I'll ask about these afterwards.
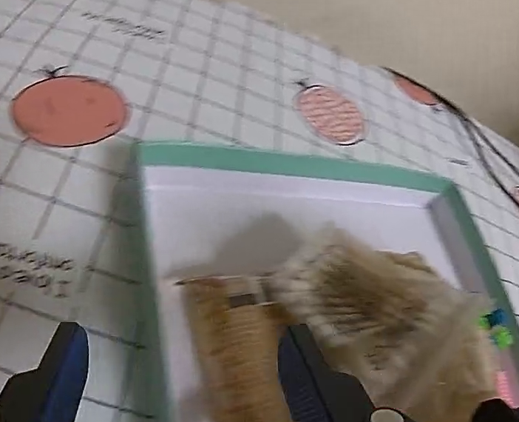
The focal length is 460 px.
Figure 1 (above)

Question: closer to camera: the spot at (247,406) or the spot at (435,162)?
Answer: The spot at (247,406).

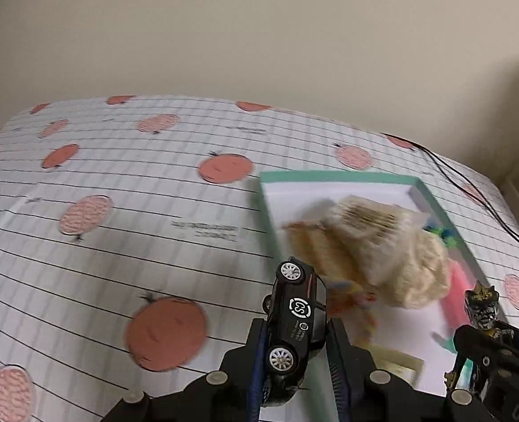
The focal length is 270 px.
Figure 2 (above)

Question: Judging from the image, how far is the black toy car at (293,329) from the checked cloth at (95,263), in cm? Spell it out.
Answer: Twenty-two centimetres.

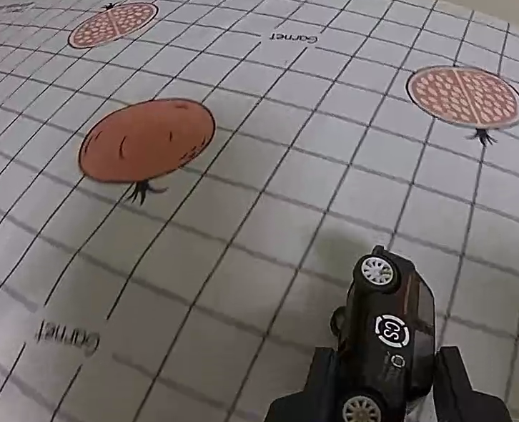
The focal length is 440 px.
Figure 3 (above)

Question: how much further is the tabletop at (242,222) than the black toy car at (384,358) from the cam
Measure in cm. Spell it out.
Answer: Eight centimetres.

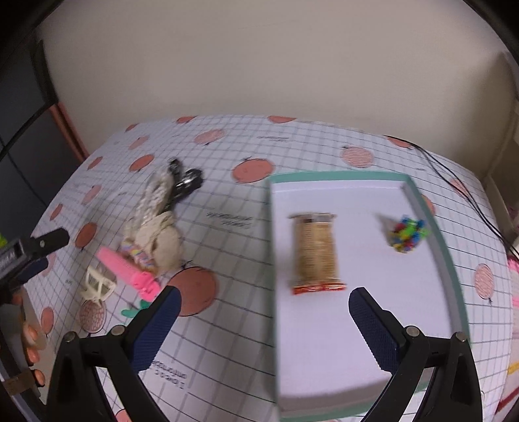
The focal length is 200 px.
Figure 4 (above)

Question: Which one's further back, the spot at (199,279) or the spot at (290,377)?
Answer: The spot at (199,279).

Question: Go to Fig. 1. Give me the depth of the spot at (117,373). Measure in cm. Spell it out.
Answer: Seventeen centimetres.

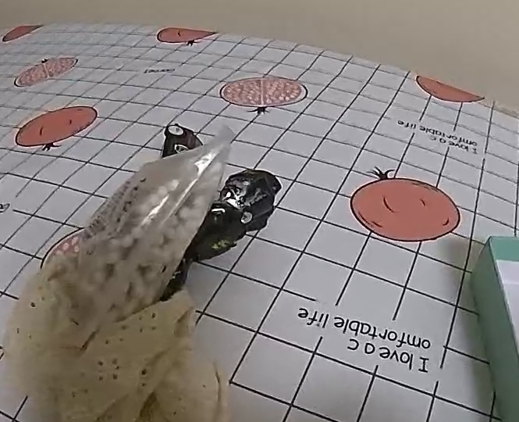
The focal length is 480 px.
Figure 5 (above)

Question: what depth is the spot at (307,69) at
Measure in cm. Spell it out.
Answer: Forty-five centimetres.

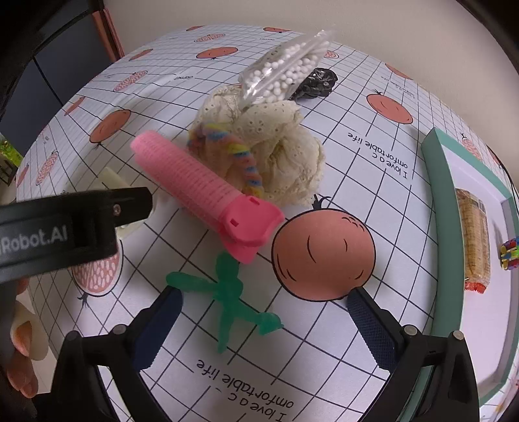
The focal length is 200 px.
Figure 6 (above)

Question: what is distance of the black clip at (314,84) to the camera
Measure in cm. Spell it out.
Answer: Fourteen centimetres.

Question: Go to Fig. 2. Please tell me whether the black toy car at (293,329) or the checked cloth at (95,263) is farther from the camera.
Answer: The checked cloth.

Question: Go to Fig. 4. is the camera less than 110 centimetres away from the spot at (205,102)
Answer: Yes.

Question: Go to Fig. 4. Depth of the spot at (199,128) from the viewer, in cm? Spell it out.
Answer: Forty-eight centimetres.

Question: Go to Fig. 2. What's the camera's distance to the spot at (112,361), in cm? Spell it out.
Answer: Seventeen centimetres.

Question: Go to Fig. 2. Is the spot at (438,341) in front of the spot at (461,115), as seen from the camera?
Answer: Yes.

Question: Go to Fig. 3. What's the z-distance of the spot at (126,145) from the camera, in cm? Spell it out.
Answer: Twenty-one centimetres.

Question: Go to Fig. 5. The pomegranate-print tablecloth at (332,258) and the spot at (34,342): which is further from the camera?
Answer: The pomegranate-print tablecloth at (332,258).

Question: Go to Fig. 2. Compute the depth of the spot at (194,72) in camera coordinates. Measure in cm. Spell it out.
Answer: Forty-nine centimetres.

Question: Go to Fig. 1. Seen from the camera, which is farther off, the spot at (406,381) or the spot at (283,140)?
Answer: The spot at (283,140).

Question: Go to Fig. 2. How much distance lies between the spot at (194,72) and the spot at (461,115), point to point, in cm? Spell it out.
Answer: Fifty-six centimetres.

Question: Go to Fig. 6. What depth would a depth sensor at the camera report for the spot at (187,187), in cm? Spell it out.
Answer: Nine centimetres.

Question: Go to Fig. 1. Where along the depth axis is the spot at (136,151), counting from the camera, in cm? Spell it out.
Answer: Twenty centimetres.

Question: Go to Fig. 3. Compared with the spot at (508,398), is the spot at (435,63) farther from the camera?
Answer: Yes.

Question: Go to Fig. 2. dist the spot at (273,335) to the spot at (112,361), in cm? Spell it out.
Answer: Fifteen centimetres.

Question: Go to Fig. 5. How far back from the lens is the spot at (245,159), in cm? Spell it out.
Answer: Thirty-three centimetres.

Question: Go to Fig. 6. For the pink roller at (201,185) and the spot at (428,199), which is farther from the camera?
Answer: The spot at (428,199).

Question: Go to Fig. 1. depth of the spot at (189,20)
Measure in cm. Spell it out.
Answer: Thirty-five centimetres.

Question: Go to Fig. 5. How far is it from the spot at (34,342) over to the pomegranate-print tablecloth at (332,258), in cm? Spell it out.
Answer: Sixteen centimetres.

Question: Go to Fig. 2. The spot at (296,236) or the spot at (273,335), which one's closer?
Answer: The spot at (273,335).

